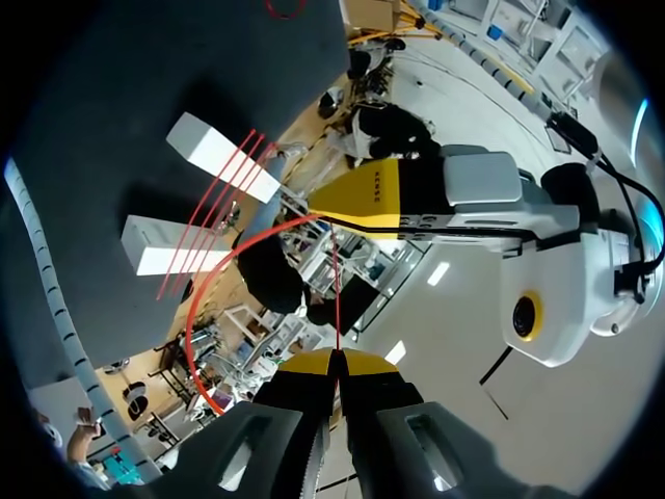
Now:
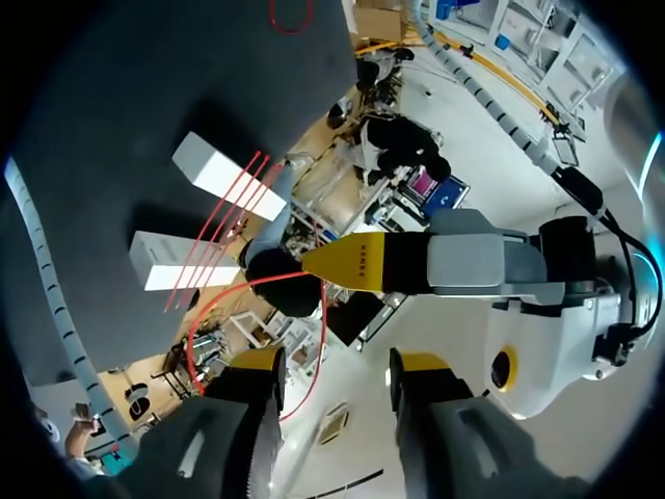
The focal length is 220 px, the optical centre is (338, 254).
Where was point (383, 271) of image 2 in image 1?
[400, 194]
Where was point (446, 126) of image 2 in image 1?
[438, 115]
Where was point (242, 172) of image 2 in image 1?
[237, 150]
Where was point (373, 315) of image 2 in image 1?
[367, 305]
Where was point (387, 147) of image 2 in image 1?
[378, 135]
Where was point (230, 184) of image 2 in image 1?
[224, 162]
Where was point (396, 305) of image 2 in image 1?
[390, 294]
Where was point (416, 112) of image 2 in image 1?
[407, 102]
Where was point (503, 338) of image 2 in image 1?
[521, 284]
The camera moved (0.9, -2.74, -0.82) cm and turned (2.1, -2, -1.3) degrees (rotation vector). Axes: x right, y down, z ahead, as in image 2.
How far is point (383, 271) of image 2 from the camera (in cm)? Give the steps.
Same point in image 1: (400, 194)
Lens distortion: small
With the camera's turn undone = (400, 194) rotated by (-2.1, 2, 1.3) degrees = (409, 204)
Shift in y = 204 - 271 = -67 px
Pixels from centre = 204 - 254 = -50 px
Depth = (focal length * move down - pixels from centre * move ahead) / shift = (220 * (-2.74) - (-50) * (-0.82)) / (-67) = (-602.8 - 41) / (-67) = -643.8 / (-67) = 9.6 cm
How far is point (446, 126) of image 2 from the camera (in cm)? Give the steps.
Same point in image 1: (438, 115)
Lens distortion: too large to triangulate
Depth ~ 232.4 cm
